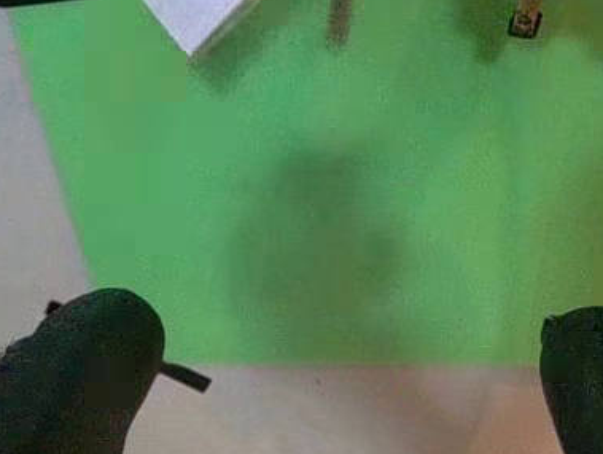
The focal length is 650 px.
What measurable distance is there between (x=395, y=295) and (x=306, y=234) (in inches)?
2.75

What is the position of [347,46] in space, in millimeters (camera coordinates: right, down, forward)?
(23, -88, 330)

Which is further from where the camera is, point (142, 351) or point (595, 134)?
point (595, 134)

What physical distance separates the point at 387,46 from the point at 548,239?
0.15 meters

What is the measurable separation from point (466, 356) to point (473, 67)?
0.19 m

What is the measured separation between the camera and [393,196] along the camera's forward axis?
0.37 m

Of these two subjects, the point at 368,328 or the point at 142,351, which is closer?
the point at 142,351

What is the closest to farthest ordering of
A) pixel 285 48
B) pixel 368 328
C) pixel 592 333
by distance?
pixel 592 333
pixel 285 48
pixel 368 328

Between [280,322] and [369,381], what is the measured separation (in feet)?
0.26

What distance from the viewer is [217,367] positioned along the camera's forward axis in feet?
1.48

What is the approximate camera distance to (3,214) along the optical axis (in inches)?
15.55

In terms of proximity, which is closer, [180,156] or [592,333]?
[592,333]

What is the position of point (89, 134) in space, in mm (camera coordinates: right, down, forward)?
(-117, -50, 363)

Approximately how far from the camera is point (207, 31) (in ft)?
0.87

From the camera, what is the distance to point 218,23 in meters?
0.26

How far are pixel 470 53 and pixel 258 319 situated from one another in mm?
208

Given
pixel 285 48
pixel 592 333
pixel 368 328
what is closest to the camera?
pixel 592 333

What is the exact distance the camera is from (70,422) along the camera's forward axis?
2.70 inches

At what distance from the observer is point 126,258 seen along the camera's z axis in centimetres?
40.6

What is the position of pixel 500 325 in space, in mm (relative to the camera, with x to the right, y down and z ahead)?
(127, 63, 412)

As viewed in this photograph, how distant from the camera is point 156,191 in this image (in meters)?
0.38

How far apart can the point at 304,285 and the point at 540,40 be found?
19.0cm

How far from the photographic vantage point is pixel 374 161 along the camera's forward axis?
0.36 metres
